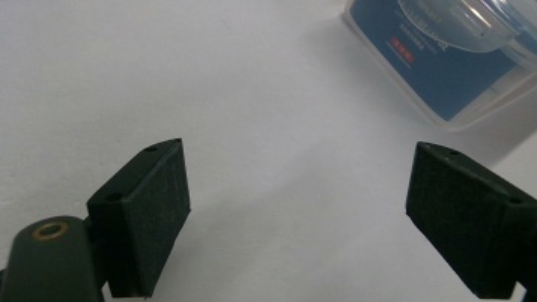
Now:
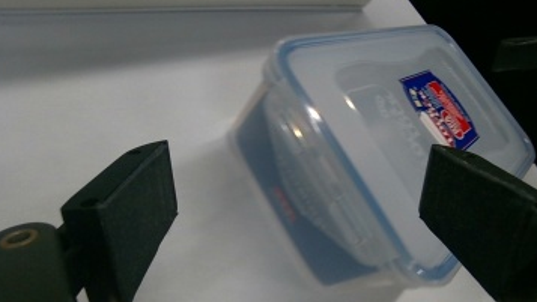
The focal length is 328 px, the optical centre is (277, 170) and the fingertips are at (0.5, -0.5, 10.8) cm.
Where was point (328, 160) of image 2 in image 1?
out of view
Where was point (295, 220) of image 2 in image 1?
[414, 60]
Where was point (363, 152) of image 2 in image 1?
out of view
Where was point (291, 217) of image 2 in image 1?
[409, 59]
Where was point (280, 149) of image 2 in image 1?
out of view
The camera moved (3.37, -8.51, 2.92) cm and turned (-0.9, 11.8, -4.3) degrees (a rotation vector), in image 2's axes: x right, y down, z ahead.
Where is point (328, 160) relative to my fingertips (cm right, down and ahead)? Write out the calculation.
Match in image 1: out of view, so can't triangulate
Depth by eye ≈ 13.1 cm
Right of the camera = (x − centre x) × depth ÷ focal length = (328 − 277) × 13.1 ÷ 328 = 2.0 cm
Down from the camera = (y − centre y) × depth ÷ focal length = (160 − 170) × 13.1 ÷ 328 = -0.4 cm
Offset = (right, down, depth) − fingertips = (2.0, -0.4, 13.1) − (0.5, -0.5, 10.8) = (1.5, 0.1, 2.3) cm
Between the fingers? no
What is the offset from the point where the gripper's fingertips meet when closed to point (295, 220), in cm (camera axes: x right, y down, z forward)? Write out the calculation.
Match in image 1: (414, 60)
Lens distortion: small
With the camera's turn undone = (414, 60) rotated by (0.9, -11.8, 4.3) degrees = (348, 69)
Parallax in y = 69 − 220 = -151 px
Pixels from centre = 69 − 170 = -101 px
Depth = (focal length × move down − pixels from centre × move ahead) ÷ parallax = (328 × (-8.51) − (-101) × 2.92) ÷ (-151) = (-2791.28 − (-294.92)) ÷ (-151) = -2496.36 ÷ (-151) = 16.5 cm
Right of the camera = (x − centre x) × depth ÷ focal length = (295 − 277) × 16.5 ÷ 328 = 0.9 cm
Down from the camera = (y − centre y) × depth ÷ focal length = (220 − 170) × 16.5 ÷ 328 = 2.5 cm
Offset = (right, down, depth) − fingertips = (0.9, 2.5, 16.5) − (0.5, -0.5, 10.8) = (0.4, 3.0, 5.7) cm
Between the fingers? no
